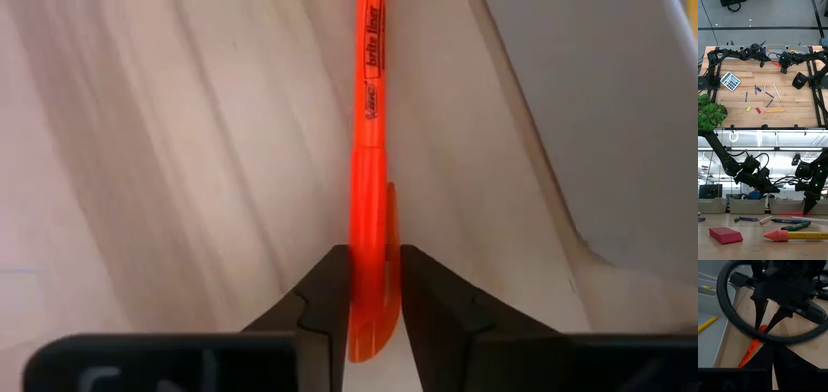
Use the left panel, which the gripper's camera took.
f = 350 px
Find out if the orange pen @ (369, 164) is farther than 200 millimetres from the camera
nope

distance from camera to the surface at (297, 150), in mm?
Roughly 117 millimetres.

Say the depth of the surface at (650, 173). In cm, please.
Maybe 8.0 centimetres.

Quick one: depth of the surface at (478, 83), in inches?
Close to 4.8 inches.

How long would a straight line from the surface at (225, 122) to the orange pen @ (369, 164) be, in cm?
Around 5.0 centimetres, point to point.

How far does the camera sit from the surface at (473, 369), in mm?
Maybe 60 millimetres.

